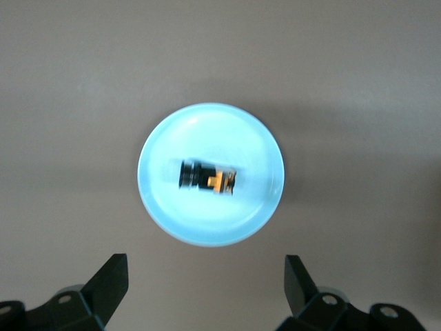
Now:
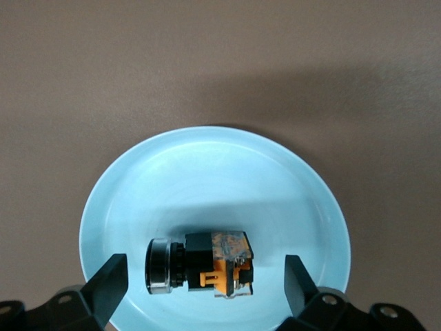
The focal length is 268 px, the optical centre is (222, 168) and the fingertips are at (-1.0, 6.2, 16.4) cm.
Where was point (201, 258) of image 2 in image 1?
[209, 171]
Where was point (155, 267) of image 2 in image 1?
[185, 172]
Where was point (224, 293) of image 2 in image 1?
[218, 192]
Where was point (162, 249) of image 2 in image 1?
[189, 165]
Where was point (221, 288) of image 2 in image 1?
[217, 189]
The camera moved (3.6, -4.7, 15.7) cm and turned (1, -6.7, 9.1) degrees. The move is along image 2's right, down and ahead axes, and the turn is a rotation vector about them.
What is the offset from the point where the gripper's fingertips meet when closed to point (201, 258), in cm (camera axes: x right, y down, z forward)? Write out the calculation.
Match in image 1: (209, 171)
Lens distortion: small
With the camera's turn undone = (209, 171) rotated by (-1, 6.7, -9.1) degrees = (241, 175)
Parallax in y = 175 - 258 = -83 px
Pixels from centre = 175 - 168 = 7 px
Depth = (focal length * move down - pixels from centre * move ahead) / parallax = (268 * (-4.7) - 7 * 15.7) / (-83) = (-1259.6 - 109.9) / (-83) = -1369.5 / (-83) = 16.5 cm
Right of the camera = (x - centre x) * depth / focal length = (201 - 222) * 16.5 / 268 = -1.3 cm
Down from the camera = (y - centre y) * depth / focal length = (258 - 168) * 16.5 / 268 = 5.5 cm
Offset = (right, down, depth) - fingertips = (-1.3, 5.5, 16.5) - (-1.0, 6.2, 16.4) = (-0.3, -0.7, 0.1) cm
Between the fingers? yes
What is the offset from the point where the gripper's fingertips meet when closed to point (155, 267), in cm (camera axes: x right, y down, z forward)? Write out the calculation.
Match in image 1: (185, 172)
Lens distortion: small
With the camera's turn undone = (185, 172) rotated by (-1, 6.7, -9.1) degrees = (218, 180)
Parallax in y = 180 - 267 = -87 px
Pixels from centre = 180 - 168 = 12 px
Depth = (focal length * move down - pixels from centre * move ahead) / parallax = (268 * (-4.7) - 12 * 15.7) / (-87) = (-1259.6 - 188.4) / (-87) = -1448 / (-87) = 16.6 cm
Right of the camera = (x - centre x) * depth / focal length = (155 - 222) * 16.6 / 268 = -4.2 cm
Down from the camera = (y - centre y) * depth / focal length = (267 - 168) * 16.6 / 268 = 6.1 cm
Offset = (right, down, depth) - fingertips = (-4.2, 6.1, 16.6) - (-1.0, 6.2, 16.4) = (-3.2, -0.1, 0.2) cm
Between the fingers? maybe
